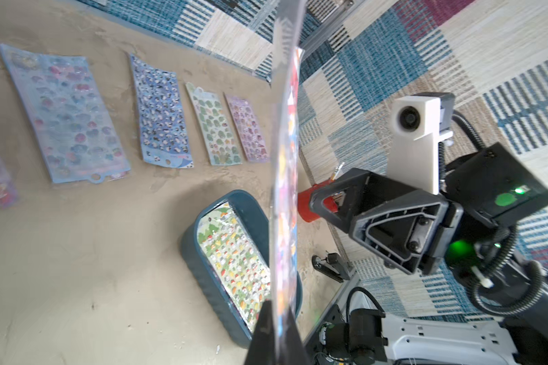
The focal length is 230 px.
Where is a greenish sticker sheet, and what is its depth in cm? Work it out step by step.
Location: (223, 148)
Endpoints: (204, 90), (228, 165)
Span in pixels = √((228 - 204)² + (165 - 90)²) = 79 px
True span ≈ 19.0 cm
Depth = focal length · true span / span in pixels = 230 · 19.0 / 79 = 55.3 cm
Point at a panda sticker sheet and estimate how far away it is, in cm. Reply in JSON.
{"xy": [162, 125], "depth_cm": 43.7}
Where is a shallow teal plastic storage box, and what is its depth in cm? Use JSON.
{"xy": [247, 210], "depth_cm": 47.7}
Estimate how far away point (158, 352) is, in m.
0.297
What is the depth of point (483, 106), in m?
0.559
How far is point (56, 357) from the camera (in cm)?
23.5
